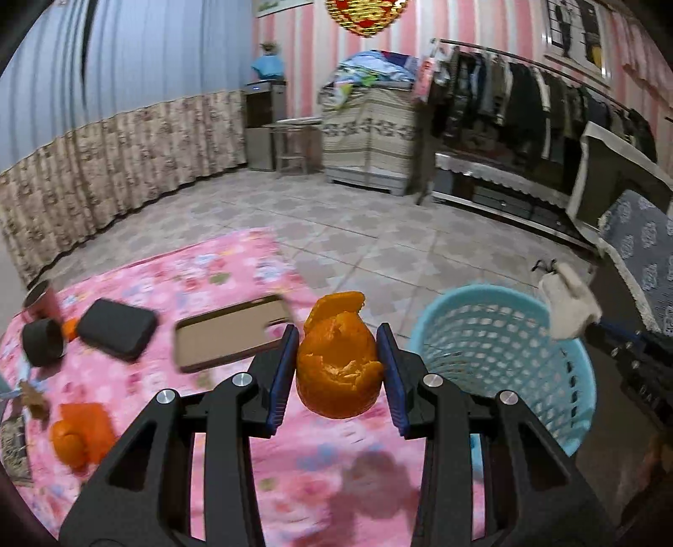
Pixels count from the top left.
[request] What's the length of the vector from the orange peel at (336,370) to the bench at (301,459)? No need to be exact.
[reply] about 13 centimetres
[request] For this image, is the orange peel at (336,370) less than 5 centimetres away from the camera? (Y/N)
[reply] N
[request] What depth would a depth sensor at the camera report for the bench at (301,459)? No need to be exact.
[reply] about 16 centimetres
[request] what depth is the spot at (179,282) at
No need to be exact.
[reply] about 34 centimetres
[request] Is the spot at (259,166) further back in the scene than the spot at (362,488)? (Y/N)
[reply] Y
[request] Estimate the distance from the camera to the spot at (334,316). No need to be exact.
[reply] about 12 centimetres
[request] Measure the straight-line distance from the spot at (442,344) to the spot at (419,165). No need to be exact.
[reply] about 201 centimetres
